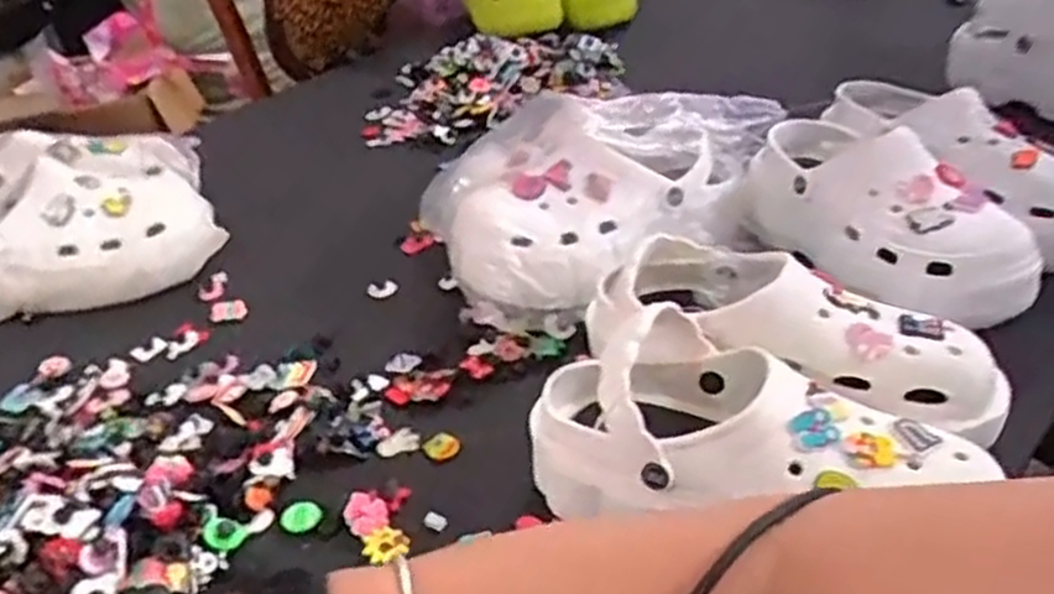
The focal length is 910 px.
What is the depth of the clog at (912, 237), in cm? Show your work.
Edges: (760, 149), (1038, 297)
Actual size ≈ 25.3 cm
Size in the image = √((1038 - 760)² + (297 - 149)²) = 315 px
Depth = focal length · actual size / size in the image = 910 · 25.3 / 315 = 73.1 cm
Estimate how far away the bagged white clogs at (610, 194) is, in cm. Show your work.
Edges: (418, 210), (740, 210)
Actual size ≈ 29.0 cm
Size in the image = 740 - 418 = 322 px
Depth = focal length · actual size / size in the image = 910 · 29.0 / 322 = 82.0 cm
